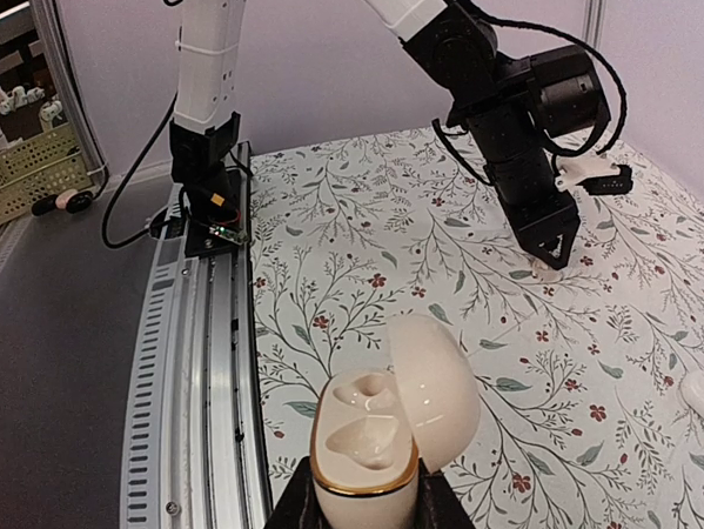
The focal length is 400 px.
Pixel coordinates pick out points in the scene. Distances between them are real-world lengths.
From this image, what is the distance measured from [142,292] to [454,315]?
1.165 feet

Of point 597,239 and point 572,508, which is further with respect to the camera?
point 597,239

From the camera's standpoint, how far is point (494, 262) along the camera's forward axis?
42.6 centimetres

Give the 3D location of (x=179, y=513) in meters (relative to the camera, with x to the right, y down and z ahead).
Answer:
(-0.136, 0.193, 0.251)

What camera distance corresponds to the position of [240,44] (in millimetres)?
584

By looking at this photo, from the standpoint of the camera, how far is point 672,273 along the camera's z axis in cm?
38.5

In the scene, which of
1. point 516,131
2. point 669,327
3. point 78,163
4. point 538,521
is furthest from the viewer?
point 78,163

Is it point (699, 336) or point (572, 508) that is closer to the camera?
point (572, 508)

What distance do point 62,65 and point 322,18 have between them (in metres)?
0.451

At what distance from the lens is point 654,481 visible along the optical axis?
0.226m

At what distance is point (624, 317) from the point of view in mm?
349

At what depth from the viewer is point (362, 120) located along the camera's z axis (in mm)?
729

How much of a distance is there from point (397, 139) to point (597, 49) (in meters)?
0.506

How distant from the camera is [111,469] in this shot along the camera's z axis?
0.277 metres

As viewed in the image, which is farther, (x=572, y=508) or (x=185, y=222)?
(x=185, y=222)

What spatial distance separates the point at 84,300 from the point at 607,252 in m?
0.660

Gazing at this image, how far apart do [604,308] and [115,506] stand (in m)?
0.502

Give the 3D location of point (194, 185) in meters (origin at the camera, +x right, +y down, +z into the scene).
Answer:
(-0.197, -0.099, 0.468)

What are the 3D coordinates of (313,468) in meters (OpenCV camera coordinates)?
(-0.008, 0.040, 0.071)

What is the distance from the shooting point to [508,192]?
1.136ft

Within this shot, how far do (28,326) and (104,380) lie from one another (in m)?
0.187

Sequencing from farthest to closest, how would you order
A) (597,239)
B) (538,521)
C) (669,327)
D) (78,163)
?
(78,163)
(597,239)
(669,327)
(538,521)

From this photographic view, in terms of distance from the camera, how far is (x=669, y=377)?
29.0 cm
